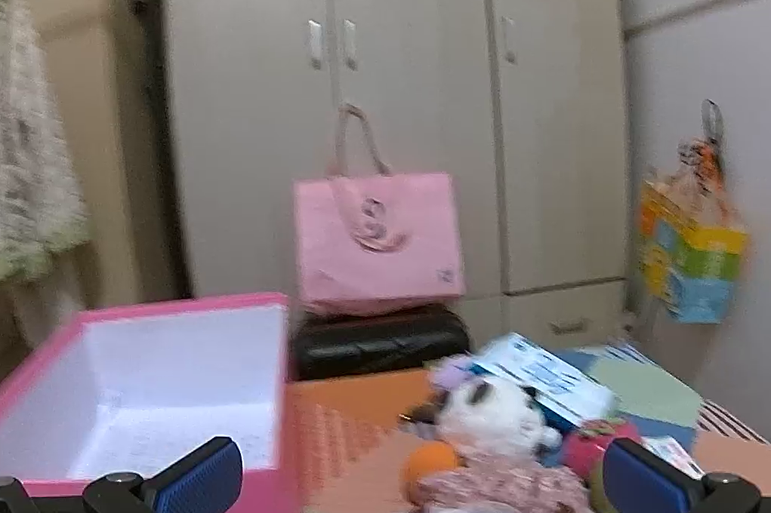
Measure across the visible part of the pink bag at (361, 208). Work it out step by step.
Actual span ≈ 31.7 cm
Edges: (295, 213), (453, 203)
Span in the image = √((453 − 295)² + (213 − 203)²) = 158 px
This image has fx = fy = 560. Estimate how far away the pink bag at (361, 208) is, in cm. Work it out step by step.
Depth = focal length × actual span ÷ span in the image = 560 × 31.7 ÷ 158 = 112.4 cm
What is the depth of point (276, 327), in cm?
50.3
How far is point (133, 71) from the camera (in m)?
1.182
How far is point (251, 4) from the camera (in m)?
1.012
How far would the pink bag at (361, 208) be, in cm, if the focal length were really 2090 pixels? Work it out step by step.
Depth = focal length × actual span ÷ span in the image = 2090 × 31.7 ÷ 158 = 419.3 cm
